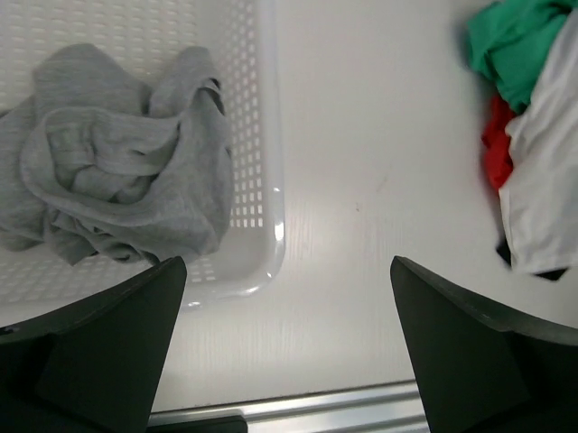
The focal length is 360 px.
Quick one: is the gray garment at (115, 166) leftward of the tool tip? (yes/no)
yes
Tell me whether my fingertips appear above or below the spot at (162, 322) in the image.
above
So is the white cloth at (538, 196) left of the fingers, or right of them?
right
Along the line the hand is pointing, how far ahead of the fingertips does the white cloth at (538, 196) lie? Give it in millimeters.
214
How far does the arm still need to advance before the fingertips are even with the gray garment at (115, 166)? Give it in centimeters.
11.1
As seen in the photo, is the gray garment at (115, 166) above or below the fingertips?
above
